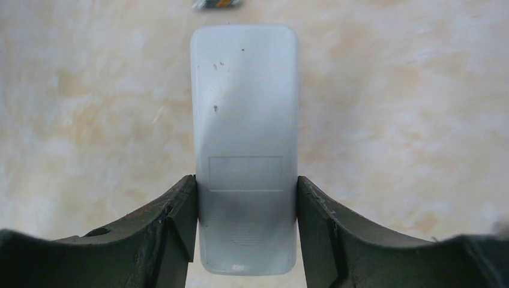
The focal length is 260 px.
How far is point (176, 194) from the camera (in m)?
0.108
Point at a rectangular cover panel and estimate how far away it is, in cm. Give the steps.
Location: (245, 174)
Edges: (209, 174), (282, 174)
Apparent span = 282 - 209 = 73 px
Physical span: about 3.6 cm
Distance from the camera = focal length * physical span / apparent span = 260 * 3.6 / 73 = 12.8 cm
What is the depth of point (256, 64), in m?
0.124
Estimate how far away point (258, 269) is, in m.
0.136
